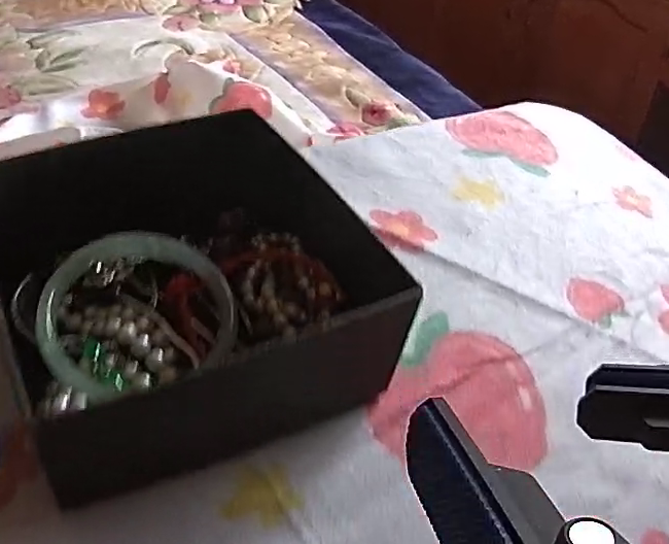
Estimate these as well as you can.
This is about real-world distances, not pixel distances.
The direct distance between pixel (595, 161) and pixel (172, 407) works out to 14 in.
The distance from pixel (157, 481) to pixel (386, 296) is 4 in.
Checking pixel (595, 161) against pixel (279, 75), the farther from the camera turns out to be pixel (279, 75).
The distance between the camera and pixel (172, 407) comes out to 7 in.
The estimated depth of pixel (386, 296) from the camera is 8 in.
